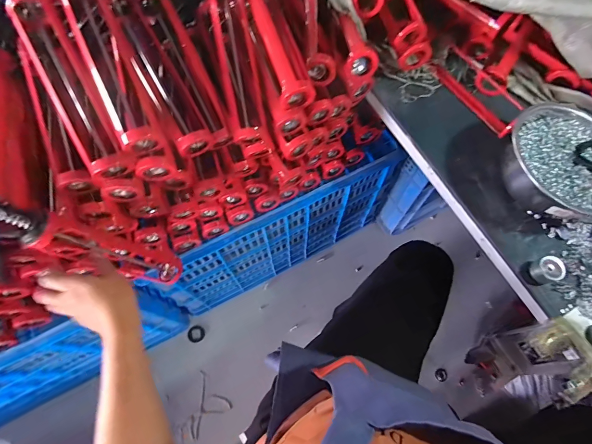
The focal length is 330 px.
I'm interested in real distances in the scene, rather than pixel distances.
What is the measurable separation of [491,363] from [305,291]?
0.58m

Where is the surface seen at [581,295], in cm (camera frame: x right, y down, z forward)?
(40.8, 10.5, 45.9)

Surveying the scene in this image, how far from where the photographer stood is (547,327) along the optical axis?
16.72 inches

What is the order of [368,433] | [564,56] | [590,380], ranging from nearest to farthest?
1. [368,433]
2. [590,380]
3. [564,56]

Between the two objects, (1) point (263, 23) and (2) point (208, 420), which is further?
(2) point (208, 420)

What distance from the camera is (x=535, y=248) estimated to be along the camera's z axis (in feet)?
1.61

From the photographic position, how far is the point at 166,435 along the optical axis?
1.241ft

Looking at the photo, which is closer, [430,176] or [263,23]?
[263,23]

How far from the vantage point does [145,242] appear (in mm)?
609

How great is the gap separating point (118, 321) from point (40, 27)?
40.0 cm

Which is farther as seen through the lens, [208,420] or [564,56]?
[208,420]

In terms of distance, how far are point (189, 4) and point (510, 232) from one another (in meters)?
0.64

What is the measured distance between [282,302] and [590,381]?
75.4 centimetres

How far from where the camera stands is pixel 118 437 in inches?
13.68

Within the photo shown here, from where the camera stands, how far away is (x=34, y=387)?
0.79 m

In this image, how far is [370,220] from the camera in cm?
112.2

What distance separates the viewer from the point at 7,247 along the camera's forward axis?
0.47 m

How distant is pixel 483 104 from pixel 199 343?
3.003 ft

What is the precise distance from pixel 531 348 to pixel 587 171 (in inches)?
10.98

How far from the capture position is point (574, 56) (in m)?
0.53

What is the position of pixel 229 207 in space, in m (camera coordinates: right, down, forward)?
(-0.129, -0.028, 0.659)

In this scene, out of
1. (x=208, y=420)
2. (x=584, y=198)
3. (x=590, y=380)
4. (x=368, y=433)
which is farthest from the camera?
(x=208, y=420)

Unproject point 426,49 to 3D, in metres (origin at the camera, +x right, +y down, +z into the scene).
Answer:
(0.217, -0.285, 0.553)
